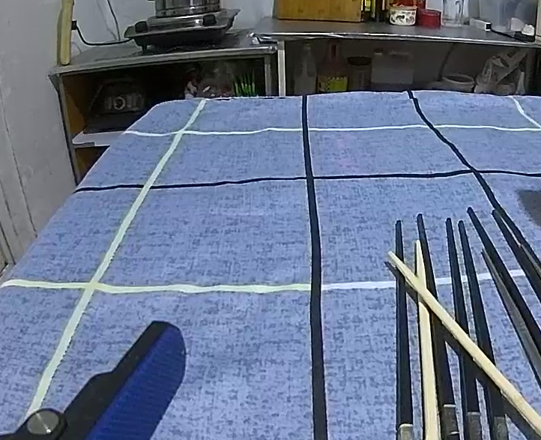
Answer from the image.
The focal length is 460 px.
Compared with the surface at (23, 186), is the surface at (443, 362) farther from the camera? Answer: No
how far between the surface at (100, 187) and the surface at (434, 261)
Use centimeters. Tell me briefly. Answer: Roughly 33.8cm.
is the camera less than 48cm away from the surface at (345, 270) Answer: Yes
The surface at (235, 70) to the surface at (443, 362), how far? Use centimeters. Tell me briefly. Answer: About 128.1cm apart.
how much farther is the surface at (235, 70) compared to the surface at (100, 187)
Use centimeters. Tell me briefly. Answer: About 91.6cm.
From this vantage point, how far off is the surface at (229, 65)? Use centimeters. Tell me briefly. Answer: Roughly 137.8cm.
